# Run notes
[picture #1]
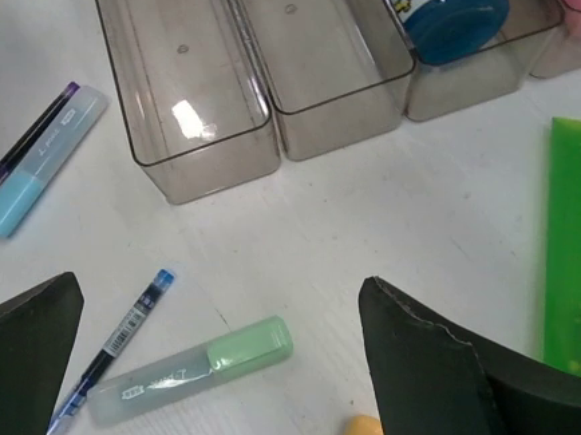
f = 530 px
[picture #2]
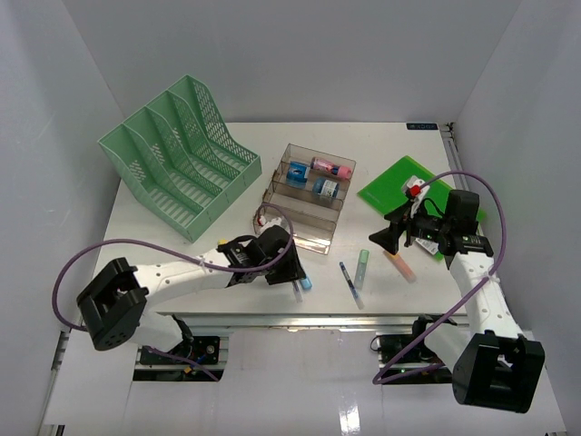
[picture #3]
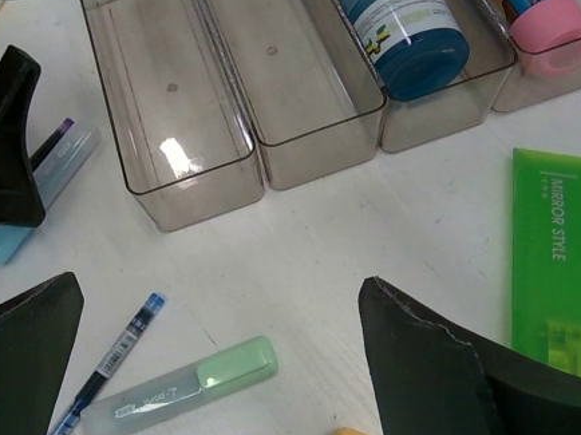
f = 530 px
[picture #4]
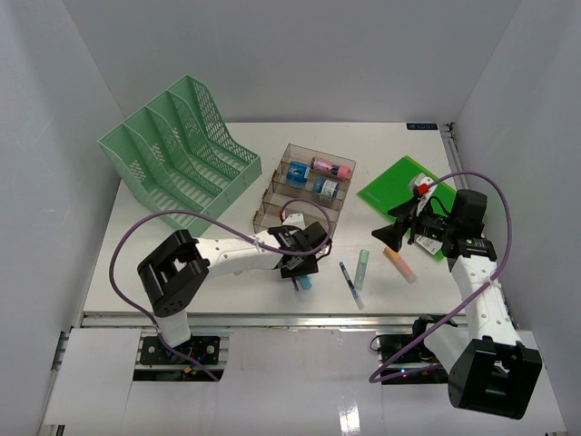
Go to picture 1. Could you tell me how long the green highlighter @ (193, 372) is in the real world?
11.9 cm
